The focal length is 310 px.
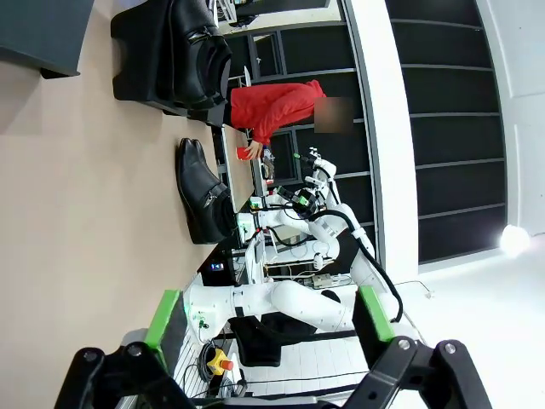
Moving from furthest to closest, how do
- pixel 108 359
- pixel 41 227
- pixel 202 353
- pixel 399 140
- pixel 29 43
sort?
pixel 399 140 → pixel 202 353 → pixel 41 227 → pixel 29 43 → pixel 108 359

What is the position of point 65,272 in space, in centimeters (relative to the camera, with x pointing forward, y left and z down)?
(30.0, 24.0, 7.3)

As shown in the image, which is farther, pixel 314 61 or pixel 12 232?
pixel 314 61

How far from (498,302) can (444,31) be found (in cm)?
404.8

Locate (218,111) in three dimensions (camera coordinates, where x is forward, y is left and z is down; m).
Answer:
(0.928, 0.167, -0.308)

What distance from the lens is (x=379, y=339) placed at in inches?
4.14

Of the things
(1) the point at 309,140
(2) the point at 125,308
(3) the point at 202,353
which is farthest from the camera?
(1) the point at 309,140

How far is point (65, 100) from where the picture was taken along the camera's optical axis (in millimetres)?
319

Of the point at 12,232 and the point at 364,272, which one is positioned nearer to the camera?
the point at 12,232

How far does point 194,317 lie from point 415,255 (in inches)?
174.31

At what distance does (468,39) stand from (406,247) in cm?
360.2

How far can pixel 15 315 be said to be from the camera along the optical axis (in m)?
0.208

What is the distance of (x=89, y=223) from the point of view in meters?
0.366

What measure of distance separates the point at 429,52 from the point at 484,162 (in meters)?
1.972

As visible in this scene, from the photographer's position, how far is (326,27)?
416.0 cm

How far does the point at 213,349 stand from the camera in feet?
3.524

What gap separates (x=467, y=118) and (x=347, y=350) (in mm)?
3857

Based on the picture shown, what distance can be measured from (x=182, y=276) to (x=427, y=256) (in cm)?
485.1

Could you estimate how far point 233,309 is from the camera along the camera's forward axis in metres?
0.995

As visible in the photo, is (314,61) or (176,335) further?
(314,61)

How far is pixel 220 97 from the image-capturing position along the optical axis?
580mm

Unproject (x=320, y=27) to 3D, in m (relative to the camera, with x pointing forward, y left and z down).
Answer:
(4.169, -0.755, -2.807)

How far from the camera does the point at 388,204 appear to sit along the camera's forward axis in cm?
447.3
